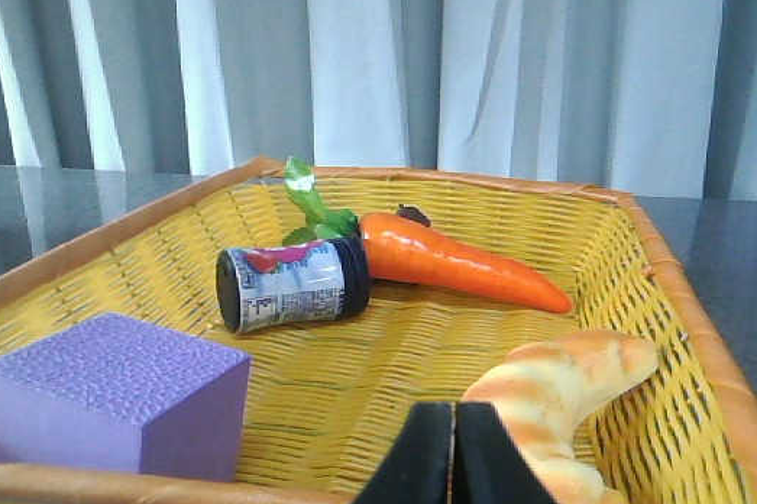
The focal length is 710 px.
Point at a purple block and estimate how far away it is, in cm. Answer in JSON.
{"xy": [116, 391], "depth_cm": 22.5}
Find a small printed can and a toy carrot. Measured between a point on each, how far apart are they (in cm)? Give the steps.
Small printed can: pixel (316, 281), depth: about 40.1 cm
Toy carrot: pixel (406, 252), depth: about 43.0 cm
Difference in the image plane: about 5.2 cm
Depth difference = 43.0 - 40.1 = 2.9 cm
Distance = sqrt(difference in the image plane^2 + depth difference^2) = sqrt(5.2^2 + 2.9^2) = 6.0 cm
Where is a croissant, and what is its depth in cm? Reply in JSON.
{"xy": [547, 384], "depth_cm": 26.8}
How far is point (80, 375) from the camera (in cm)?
23.0
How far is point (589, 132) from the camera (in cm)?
75.2
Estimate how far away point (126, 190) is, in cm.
69.9
